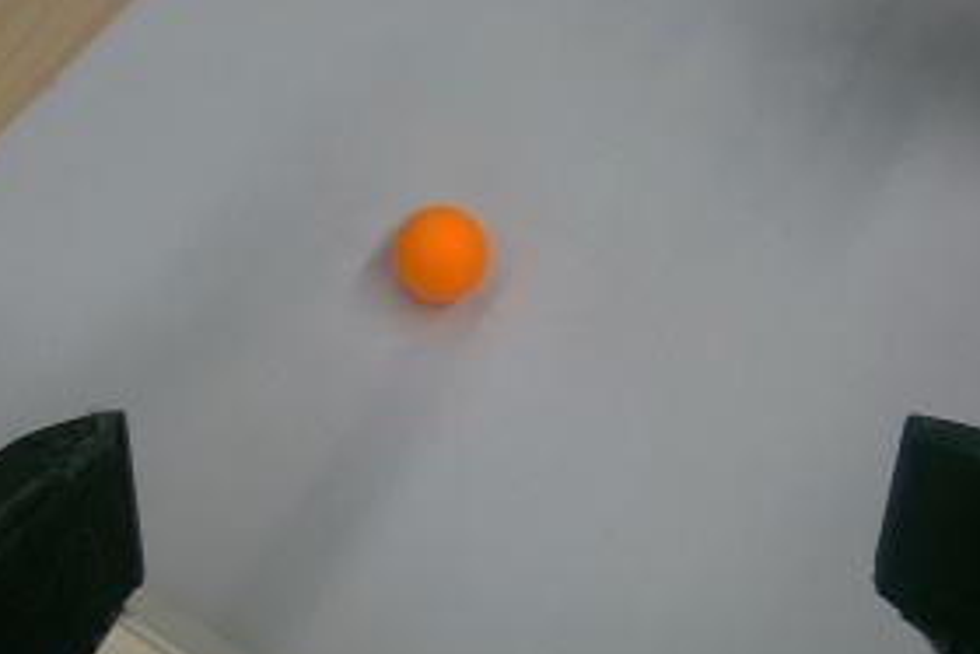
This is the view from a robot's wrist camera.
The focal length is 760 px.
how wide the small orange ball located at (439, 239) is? Roughly 0.039 meters.
